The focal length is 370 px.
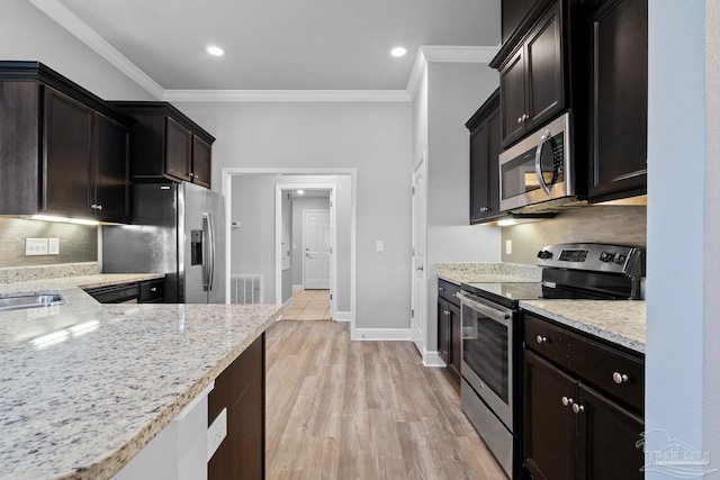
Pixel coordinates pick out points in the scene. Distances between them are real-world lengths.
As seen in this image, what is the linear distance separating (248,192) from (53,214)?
3074mm

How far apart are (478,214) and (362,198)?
4.95ft

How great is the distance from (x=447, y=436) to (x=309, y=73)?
3451 mm

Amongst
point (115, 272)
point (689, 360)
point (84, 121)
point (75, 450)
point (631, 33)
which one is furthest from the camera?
point (115, 272)

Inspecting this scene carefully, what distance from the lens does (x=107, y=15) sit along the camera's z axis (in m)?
2.82

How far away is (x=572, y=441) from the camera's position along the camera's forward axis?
1.27 metres

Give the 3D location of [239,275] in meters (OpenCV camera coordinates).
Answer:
(-1.78, 0.53, 5.39)

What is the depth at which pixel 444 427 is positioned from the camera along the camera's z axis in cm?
223

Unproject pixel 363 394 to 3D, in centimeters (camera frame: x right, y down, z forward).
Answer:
(3, 114, 271)

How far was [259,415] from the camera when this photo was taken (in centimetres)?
128

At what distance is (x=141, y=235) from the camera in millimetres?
3203

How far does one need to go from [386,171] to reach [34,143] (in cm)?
305

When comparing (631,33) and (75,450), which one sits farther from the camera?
(631,33)

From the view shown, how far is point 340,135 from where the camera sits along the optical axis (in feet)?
13.9

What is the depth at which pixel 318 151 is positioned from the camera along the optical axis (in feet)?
13.9

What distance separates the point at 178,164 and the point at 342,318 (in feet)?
9.88

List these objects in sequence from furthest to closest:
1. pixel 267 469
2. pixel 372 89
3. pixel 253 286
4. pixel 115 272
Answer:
pixel 253 286
pixel 372 89
pixel 115 272
pixel 267 469

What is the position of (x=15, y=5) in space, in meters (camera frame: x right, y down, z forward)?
(-2.28, -1.56, 2.42)

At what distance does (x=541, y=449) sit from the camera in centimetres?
149

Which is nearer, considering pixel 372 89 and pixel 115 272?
pixel 115 272

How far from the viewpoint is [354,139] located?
13.9 feet

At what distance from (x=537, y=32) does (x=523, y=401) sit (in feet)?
5.93
